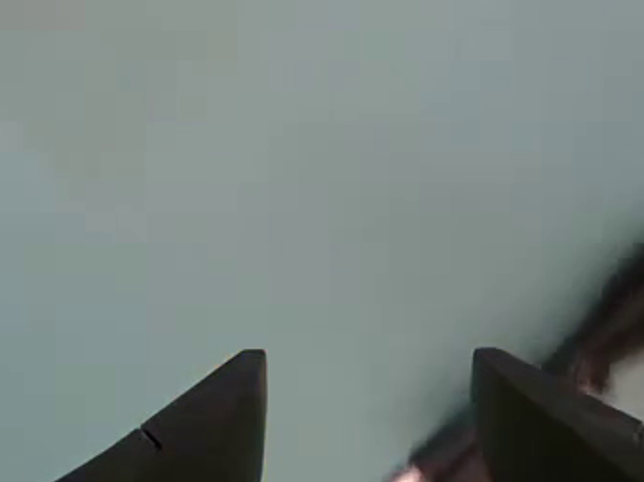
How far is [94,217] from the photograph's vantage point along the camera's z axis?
0.23m

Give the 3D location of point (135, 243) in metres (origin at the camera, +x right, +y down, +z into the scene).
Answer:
(-0.069, 0.001, 0.230)

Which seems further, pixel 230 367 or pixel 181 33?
pixel 181 33

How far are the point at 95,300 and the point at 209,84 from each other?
9.7 centimetres

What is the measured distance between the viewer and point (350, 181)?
19.7cm

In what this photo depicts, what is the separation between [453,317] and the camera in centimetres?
19.3

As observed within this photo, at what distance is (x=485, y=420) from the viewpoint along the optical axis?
3.87 inches

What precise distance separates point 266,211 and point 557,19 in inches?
4.12

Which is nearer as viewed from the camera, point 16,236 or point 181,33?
point 181,33

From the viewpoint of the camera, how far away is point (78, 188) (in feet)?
0.77

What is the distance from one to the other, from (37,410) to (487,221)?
20.6 cm

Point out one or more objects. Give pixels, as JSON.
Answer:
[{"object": "black cable", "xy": [595, 367]}]

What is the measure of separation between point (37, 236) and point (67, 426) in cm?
8.2

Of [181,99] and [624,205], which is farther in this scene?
[181,99]

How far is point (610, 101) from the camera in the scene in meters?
0.17

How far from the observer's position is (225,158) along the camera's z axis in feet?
0.69

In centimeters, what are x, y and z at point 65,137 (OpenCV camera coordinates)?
(-9.6, -3.9, 23.2)

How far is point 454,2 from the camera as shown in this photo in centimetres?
17.7
